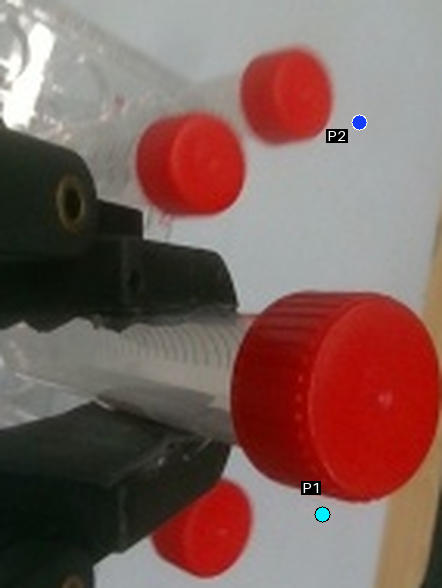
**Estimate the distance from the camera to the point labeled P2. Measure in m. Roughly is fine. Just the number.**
0.37

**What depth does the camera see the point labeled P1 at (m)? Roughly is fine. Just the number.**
0.37

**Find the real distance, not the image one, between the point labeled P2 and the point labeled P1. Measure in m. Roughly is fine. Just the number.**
0.21

